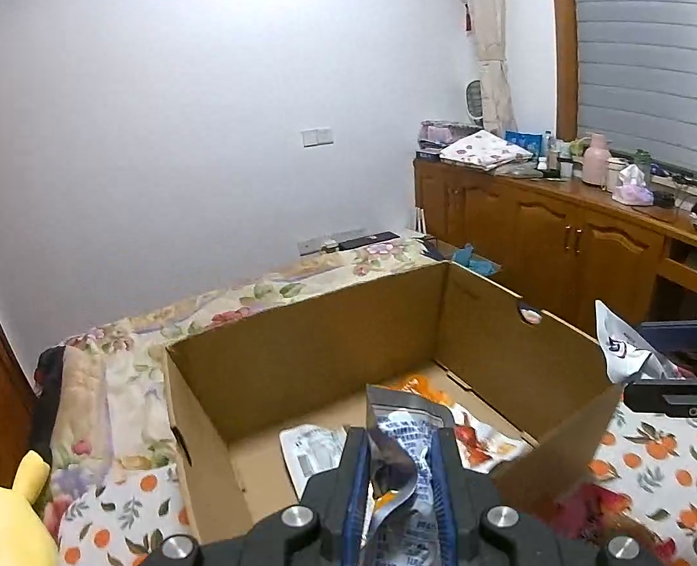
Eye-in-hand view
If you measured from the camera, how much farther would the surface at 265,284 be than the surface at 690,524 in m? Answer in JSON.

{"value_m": 1.18}

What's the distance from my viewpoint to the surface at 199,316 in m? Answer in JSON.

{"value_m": 1.22}

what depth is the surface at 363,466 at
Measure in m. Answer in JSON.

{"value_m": 0.09}

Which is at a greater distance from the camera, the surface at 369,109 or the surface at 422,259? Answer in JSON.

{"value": "surface at 369,109"}

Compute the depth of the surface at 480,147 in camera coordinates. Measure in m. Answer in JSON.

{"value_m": 1.88}

